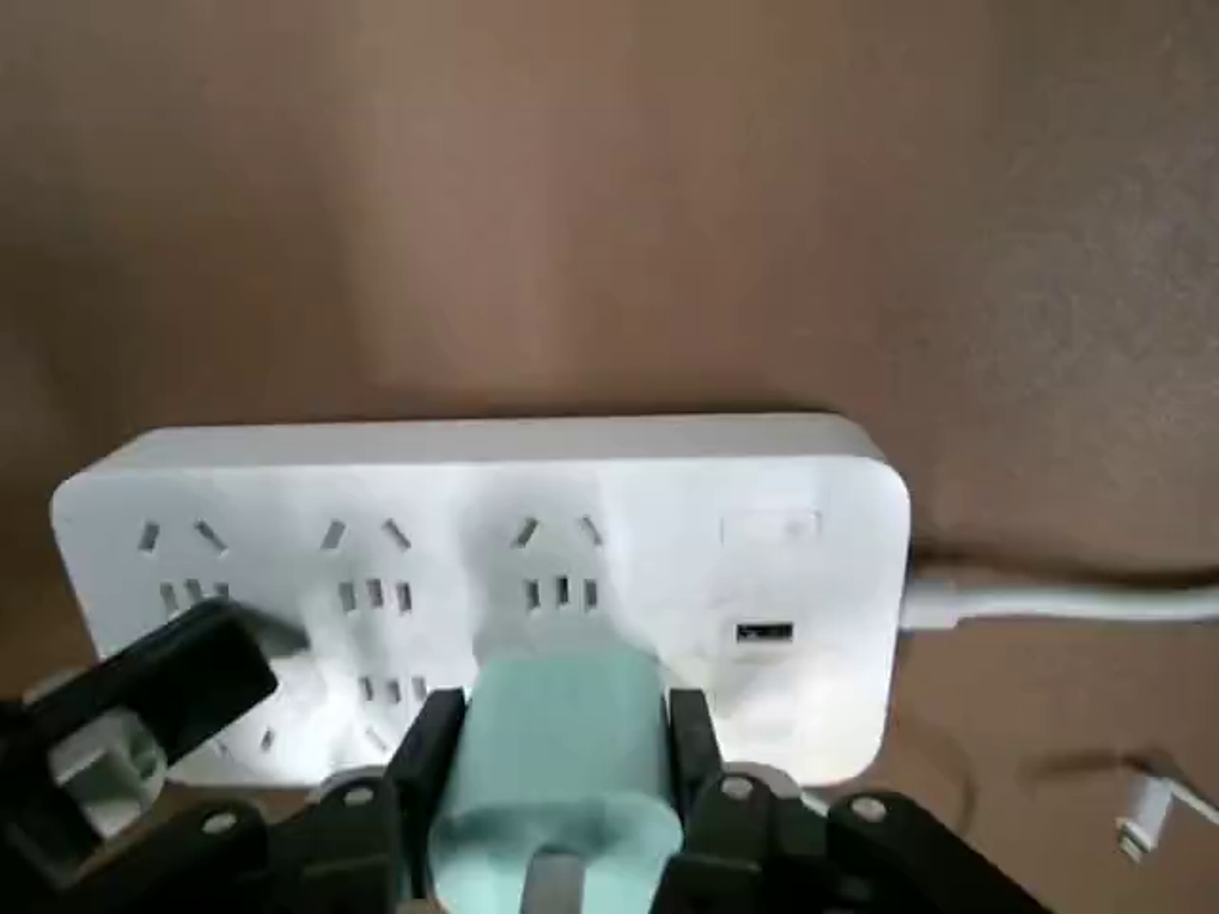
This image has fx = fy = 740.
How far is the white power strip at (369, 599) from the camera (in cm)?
16.2
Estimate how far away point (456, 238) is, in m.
0.159
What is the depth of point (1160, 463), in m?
0.176
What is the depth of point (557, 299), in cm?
16.3
